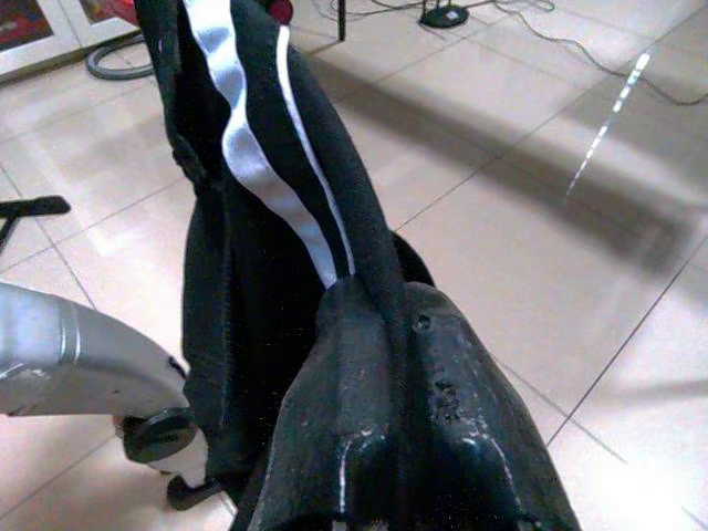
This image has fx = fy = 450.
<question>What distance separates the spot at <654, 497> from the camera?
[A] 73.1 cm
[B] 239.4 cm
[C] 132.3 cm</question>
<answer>[A]</answer>
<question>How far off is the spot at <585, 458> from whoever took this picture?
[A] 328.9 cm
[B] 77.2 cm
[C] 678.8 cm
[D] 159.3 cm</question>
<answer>[B]</answer>
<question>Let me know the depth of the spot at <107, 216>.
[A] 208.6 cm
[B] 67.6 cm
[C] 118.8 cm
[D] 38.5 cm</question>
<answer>[C]</answer>
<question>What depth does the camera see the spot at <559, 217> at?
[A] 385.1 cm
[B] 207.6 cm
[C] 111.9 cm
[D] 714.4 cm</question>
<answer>[C]</answer>
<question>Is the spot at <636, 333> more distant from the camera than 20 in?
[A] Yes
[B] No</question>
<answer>[A]</answer>
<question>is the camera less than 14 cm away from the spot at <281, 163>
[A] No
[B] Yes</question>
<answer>[B]</answer>
